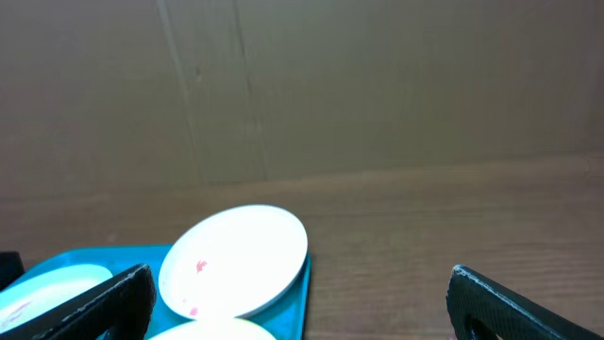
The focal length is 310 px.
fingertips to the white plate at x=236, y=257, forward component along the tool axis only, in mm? 253 mm
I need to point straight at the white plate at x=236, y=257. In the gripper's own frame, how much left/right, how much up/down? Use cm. Left: 8.6 cm, down: 20.9 cm
